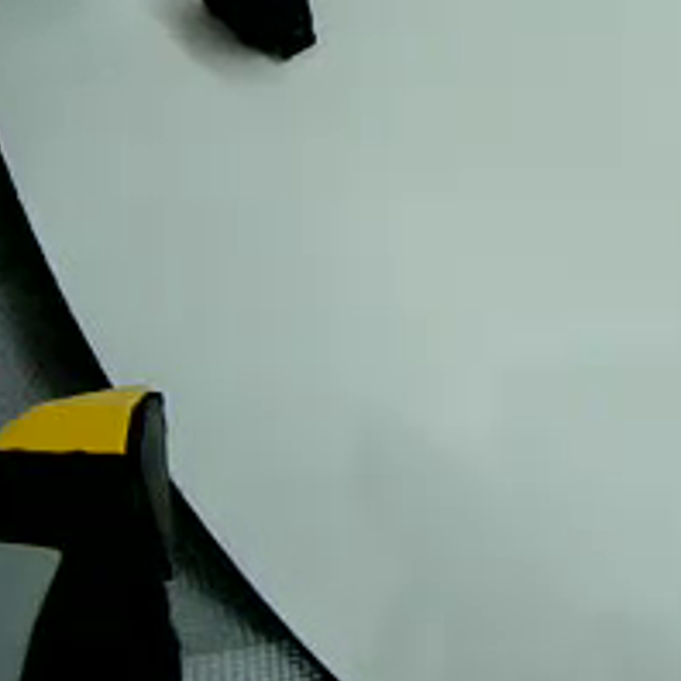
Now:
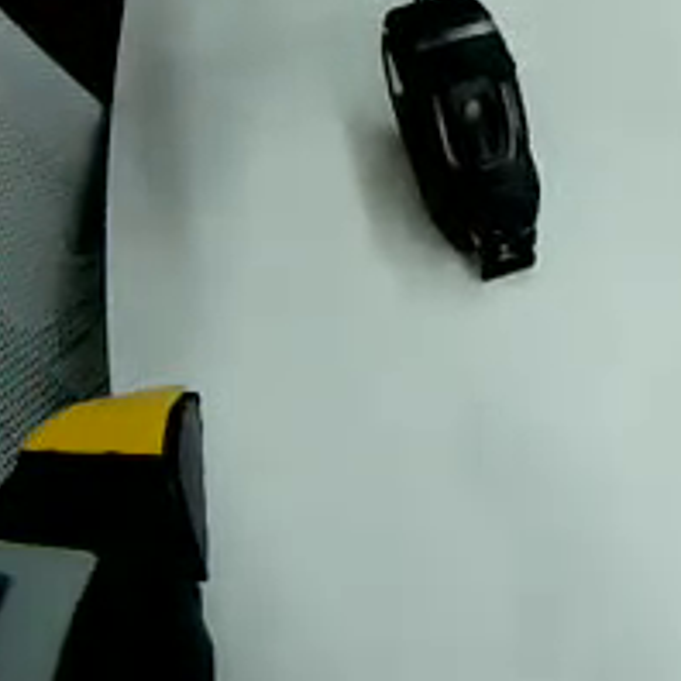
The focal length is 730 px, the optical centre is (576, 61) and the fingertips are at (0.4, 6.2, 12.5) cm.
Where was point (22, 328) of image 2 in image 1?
out of view
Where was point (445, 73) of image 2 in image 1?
out of view
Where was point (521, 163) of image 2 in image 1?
out of view
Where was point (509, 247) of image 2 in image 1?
[295, 30]
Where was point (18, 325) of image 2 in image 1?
out of view
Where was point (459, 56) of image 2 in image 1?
out of view
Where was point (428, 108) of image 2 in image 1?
out of view
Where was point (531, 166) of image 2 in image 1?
out of view
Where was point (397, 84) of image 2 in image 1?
out of view
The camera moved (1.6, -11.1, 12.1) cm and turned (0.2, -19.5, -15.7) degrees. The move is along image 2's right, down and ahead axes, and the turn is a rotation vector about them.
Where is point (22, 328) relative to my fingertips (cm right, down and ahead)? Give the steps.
In image 1: out of view, so can't triangulate
Estimated depth ≈ 22.9 cm
Right of the camera ≈ -23.7 cm
Down from the camera ≈ 11.4 cm
Offset = (right, down, depth) - fingertips = (-23.7, 11.4, 22.9) - (0.4, 6.2, 12.5) = (-24.1, 5.2, 10.4) cm
Between the fingers? no
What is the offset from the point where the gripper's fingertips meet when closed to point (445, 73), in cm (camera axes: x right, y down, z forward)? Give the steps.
In image 1: out of view, so can't triangulate
Estimated depth ≈ 26.5 cm
Right of the camera = (x - centre x) × depth / focal length = (445 - 576) × 26.5 / 730 = -4.8 cm
Down from the camera = (y - centre y) × depth / focal length = (73 - 61) × 26.5 / 730 = 0.4 cm
Offset = (right, down, depth) - fingertips = (-4.8, 0.4, 26.5) - (0.4, 6.2, 12.5) = (-5.2, -5.8, 14.0) cm
Between the fingers? no
